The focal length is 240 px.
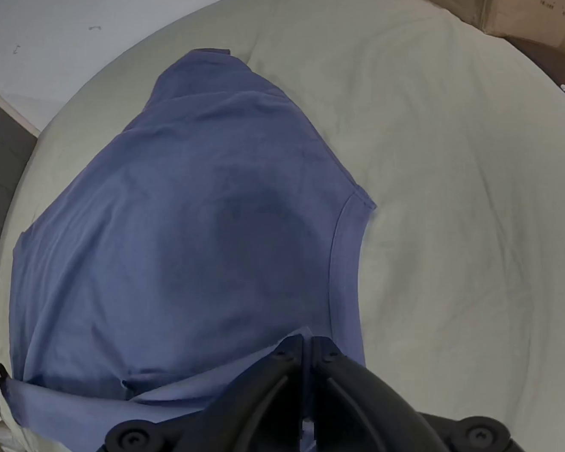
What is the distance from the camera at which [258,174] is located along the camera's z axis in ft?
0.619

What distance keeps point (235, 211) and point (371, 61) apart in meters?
0.222

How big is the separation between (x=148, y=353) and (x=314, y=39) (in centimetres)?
40.2

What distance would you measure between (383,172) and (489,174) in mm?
92

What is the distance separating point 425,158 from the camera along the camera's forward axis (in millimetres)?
161

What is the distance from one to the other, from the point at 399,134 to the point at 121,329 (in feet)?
0.975

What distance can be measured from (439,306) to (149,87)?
487mm

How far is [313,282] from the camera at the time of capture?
6.07 inches

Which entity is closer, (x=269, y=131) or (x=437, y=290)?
(x=437, y=290)

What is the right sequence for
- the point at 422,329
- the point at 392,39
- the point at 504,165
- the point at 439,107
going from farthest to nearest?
the point at 392,39
the point at 439,107
the point at 504,165
the point at 422,329

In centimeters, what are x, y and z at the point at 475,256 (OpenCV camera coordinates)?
(12.7, 1.9, 12.6)

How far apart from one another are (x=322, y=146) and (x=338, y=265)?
0.096m

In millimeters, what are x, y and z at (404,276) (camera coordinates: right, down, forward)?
(75, 31, 135)

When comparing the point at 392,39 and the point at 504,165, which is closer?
the point at 504,165

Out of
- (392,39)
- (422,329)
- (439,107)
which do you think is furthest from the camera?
(392,39)

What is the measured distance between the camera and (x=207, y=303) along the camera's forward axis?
16.8 centimetres

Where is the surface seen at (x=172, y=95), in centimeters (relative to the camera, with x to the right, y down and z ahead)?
(-13.8, -16.1, 25.6)

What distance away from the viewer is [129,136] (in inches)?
9.51

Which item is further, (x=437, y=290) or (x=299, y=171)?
(x=299, y=171)

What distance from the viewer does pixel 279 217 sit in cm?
17.4

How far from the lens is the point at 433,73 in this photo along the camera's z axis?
19.6 centimetres

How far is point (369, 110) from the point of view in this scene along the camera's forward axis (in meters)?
0.191

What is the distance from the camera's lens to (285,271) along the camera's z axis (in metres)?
0.162
